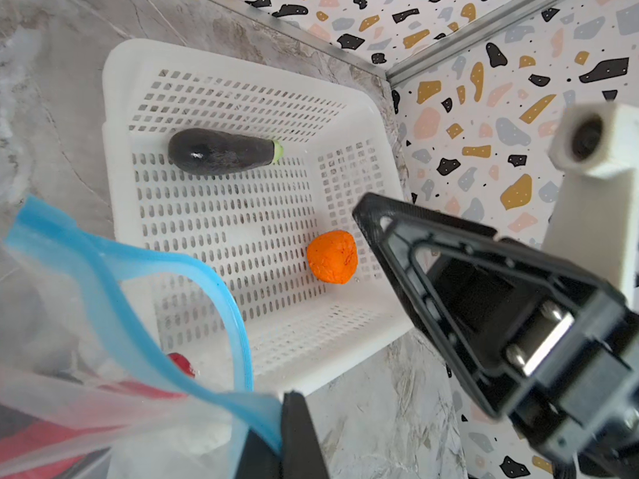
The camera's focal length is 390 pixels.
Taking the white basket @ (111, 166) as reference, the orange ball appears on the right side in the photo.
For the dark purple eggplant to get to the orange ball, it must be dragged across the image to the right.
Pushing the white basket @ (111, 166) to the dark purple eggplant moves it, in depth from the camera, farther
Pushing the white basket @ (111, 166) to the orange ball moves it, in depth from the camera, farther
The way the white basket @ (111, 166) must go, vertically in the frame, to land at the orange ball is down.
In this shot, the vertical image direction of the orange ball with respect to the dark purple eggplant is down.
